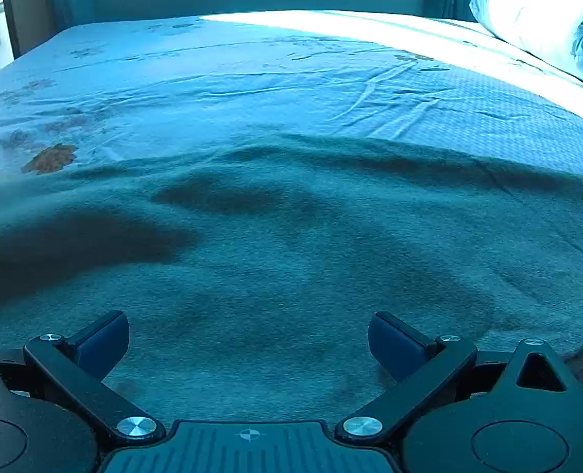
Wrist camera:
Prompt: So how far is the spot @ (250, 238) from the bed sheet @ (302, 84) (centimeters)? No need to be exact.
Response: 29 cm

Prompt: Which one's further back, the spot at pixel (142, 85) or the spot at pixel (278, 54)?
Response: the spot at pixel (278, 54)

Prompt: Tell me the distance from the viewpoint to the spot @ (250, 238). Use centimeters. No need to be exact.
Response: 21 cm

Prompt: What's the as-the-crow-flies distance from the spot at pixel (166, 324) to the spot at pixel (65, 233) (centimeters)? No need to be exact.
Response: 8 cm

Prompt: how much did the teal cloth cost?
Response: The photo can't tell me what the cloth cost.

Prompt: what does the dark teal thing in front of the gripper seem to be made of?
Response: soft woven fabric

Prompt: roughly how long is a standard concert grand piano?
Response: A concert grand is usually about 2.7 m long.

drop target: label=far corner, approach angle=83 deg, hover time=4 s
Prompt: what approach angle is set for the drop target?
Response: 83 deg

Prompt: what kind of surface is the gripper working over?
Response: looks like a bed

